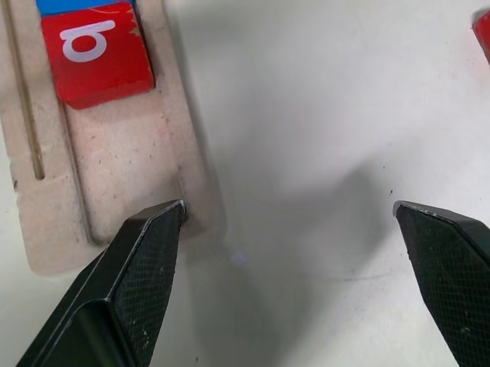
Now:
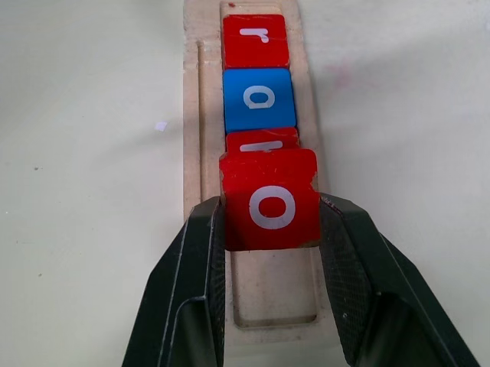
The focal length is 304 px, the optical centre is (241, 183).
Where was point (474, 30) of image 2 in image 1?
out of view
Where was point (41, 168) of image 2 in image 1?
out of view
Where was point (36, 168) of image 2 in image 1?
out of view
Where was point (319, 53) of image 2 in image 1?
out of view
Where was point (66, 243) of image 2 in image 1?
out of view
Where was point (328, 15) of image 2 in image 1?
out of view
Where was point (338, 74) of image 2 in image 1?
out of view
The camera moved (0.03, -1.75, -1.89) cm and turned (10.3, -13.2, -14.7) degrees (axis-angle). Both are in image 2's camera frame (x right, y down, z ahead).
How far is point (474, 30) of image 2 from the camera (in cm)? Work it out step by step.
Same point in image 1: out of view, so can't triangulate
Depth ~ 18.5 cm
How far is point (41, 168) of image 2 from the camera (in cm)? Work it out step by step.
Same point in image 1: out of view, so can't triangulate
Depth ~ 15.1 cm
